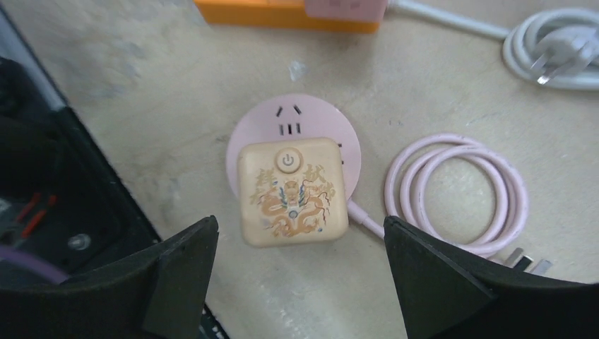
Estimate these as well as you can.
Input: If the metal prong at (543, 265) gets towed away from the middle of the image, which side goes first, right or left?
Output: right
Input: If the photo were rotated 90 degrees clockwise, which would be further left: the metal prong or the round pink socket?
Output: the metal prong
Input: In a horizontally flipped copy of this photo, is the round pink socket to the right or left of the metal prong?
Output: right
